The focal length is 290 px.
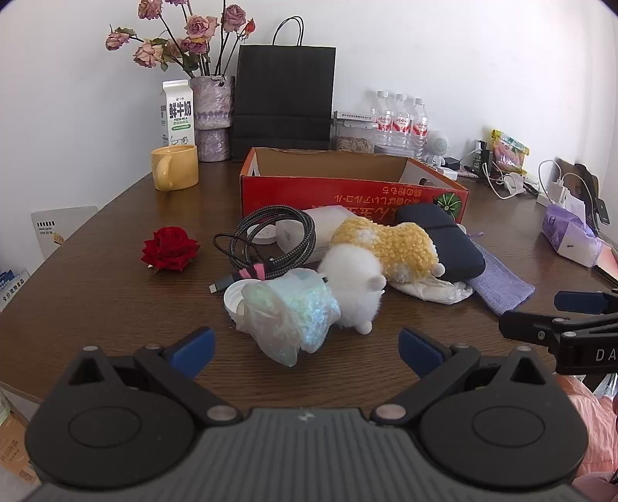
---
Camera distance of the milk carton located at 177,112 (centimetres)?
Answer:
59.4 centimeters
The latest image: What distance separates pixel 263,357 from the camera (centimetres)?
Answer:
20.0 centimeters
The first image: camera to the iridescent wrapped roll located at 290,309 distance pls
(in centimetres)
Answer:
17.0 centimeters
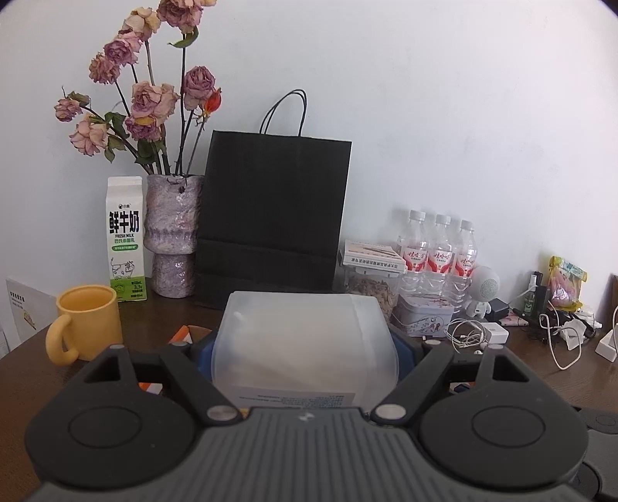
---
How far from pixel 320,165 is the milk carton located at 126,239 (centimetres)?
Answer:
37.3 centimeters
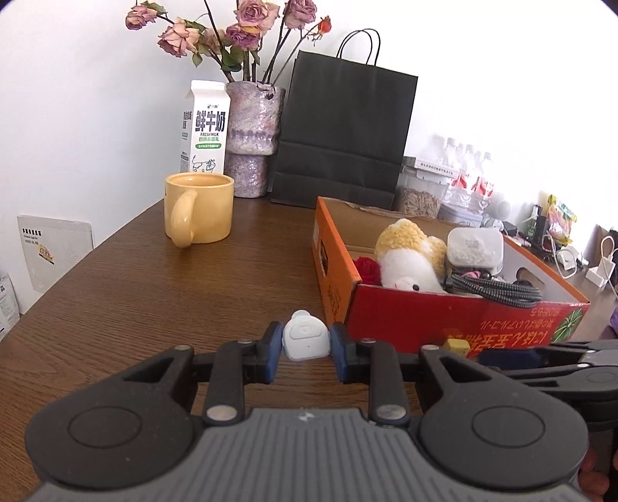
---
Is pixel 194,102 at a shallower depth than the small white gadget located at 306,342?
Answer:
nope
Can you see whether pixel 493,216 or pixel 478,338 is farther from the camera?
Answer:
pixel 493,216
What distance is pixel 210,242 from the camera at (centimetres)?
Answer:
36.4 centimeters
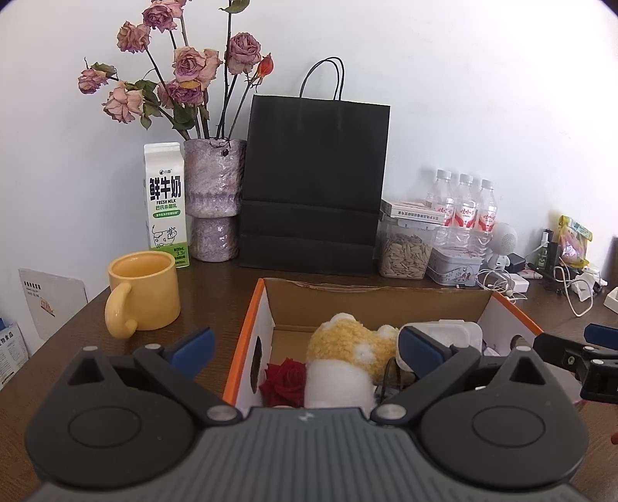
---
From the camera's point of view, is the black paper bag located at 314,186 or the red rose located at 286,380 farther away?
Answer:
the black paper bag
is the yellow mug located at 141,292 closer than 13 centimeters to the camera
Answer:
nope
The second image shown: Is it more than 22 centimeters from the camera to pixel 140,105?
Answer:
yep
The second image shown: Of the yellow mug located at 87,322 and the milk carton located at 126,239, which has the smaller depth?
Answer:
the yellow mug
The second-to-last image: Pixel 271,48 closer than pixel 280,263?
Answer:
nope
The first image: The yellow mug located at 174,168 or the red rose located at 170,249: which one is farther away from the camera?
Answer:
the yellow mug
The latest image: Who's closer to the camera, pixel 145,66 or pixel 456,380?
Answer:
pixel 456,380
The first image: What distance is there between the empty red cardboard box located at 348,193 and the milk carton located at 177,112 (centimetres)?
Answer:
52.1 centimeters
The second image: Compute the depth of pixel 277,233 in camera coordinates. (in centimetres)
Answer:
49.4 centimeters
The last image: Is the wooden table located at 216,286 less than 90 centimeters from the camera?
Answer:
yep
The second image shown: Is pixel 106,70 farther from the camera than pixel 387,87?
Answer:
nope
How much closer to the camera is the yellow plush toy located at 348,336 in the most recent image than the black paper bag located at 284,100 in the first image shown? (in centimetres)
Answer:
43.7 centimeters
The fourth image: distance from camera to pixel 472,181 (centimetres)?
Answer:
58.0 centimeters
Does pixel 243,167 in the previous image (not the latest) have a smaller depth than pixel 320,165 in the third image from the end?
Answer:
nope
